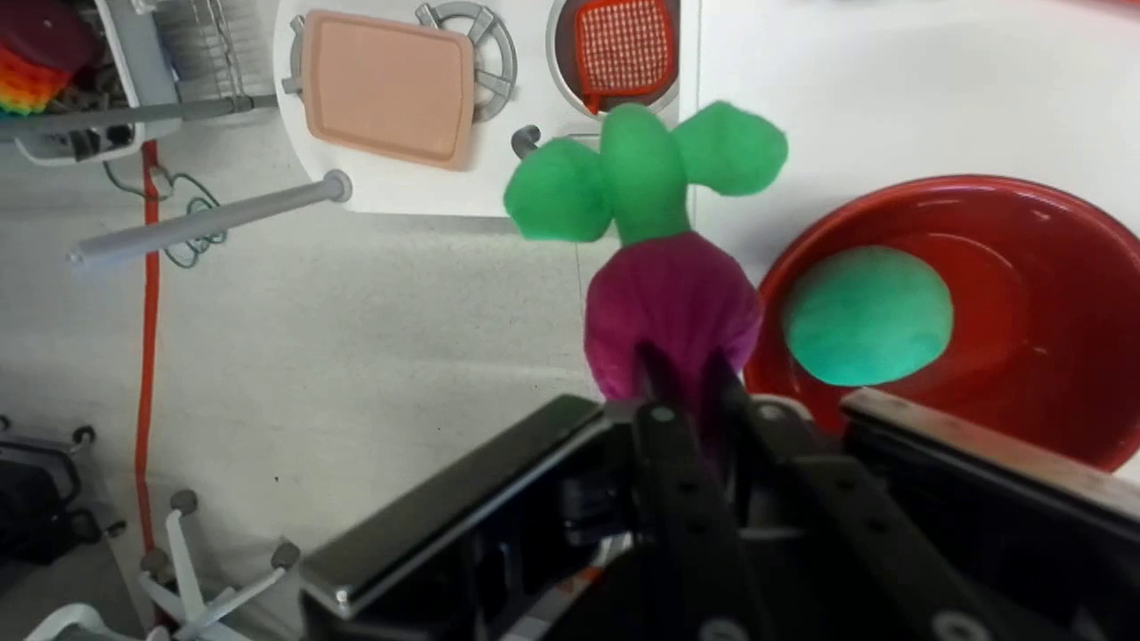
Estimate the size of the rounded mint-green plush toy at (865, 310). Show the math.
Physical size: about 6.0 cm
Endpoints: (850, 249), (884, 382)
Size in the image = sqrt((884 - 850)^2 + (382 - 249)^2) = 137 px
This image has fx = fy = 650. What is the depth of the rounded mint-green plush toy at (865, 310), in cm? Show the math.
Distance = focal length * physical size / size in the image = 650 * 6.0 / 137 = 28.5 cm
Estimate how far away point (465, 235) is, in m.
1.363
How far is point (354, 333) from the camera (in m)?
1.557
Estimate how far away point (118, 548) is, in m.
2.257
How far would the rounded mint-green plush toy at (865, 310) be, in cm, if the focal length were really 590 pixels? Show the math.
Distance = focal length * physical size / size in the image = 590 * 6.0 / 137 = 25.8 cm
